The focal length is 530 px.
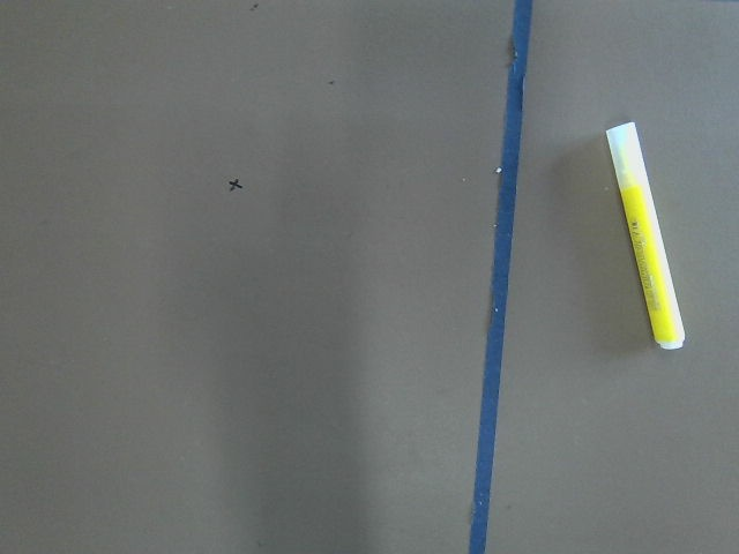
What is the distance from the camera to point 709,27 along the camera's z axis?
0.994 feet

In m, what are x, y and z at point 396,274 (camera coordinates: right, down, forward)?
(0.016, -0.001, 0.325)

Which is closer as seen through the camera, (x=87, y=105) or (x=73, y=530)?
(x=87, y=105)

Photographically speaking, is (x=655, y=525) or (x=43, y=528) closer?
(x=655, y=525)

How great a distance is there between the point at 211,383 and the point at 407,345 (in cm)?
12.5

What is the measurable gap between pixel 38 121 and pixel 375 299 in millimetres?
237

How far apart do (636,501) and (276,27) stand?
1.184 feet

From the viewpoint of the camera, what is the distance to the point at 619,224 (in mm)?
314

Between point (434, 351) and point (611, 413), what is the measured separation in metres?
0.11

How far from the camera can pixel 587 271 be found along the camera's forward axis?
1.042ft

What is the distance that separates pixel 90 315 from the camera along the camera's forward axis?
33.8 cm

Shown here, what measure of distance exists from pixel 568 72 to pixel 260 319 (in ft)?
0.77

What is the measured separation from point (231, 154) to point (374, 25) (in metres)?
0.11

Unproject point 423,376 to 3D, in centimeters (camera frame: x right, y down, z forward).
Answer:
(3.2, 6.3, 32.8)

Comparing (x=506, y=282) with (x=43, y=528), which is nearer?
(x=506, y=282)

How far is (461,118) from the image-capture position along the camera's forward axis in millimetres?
315

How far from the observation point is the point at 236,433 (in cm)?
33.8

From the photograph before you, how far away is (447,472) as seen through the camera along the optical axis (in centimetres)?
33.2

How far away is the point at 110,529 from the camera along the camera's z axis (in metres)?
0.35

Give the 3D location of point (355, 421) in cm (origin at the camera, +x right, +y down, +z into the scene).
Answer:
(-1.0, 9.2, 33.3)

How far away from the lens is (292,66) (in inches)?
12.56
